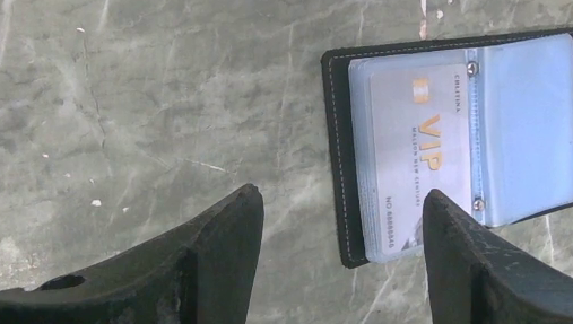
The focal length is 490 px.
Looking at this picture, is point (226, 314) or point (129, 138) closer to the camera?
point (226, 314)

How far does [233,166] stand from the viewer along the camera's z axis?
0.220m

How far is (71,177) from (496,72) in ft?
0.643

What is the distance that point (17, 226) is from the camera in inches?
8.10

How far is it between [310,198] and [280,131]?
1.37 inches

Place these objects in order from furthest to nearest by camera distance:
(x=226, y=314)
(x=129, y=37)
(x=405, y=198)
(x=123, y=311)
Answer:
(x=405, y=198) → (x=129, y=37) → (x=226, y=314) → (x=123, y=311)

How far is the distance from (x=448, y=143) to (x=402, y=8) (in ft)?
0.226

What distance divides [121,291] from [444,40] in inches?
7.91

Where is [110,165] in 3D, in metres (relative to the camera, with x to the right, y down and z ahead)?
(-0.070, 0.001, 0.209)

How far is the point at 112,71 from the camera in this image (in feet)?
0.663

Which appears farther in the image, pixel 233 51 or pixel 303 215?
pixel 303 215

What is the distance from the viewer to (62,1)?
0.635ft

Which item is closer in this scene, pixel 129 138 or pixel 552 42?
pixel 129 138

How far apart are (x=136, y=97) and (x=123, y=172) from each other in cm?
3.1

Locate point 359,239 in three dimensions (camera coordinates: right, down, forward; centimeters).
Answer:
(3.6, 3.7, 23.3)

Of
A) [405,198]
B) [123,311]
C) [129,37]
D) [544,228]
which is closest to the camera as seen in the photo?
[123,311]

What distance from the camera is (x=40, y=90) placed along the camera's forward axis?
19.8 cm

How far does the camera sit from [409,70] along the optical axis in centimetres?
21.6

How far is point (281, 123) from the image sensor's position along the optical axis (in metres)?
0.222

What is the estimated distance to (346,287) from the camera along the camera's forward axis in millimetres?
245

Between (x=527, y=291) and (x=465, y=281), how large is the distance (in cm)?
1.8

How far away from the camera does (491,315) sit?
69 mm

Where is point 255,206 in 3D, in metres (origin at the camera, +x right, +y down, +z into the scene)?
(-0.008, 0.012, 0.141)
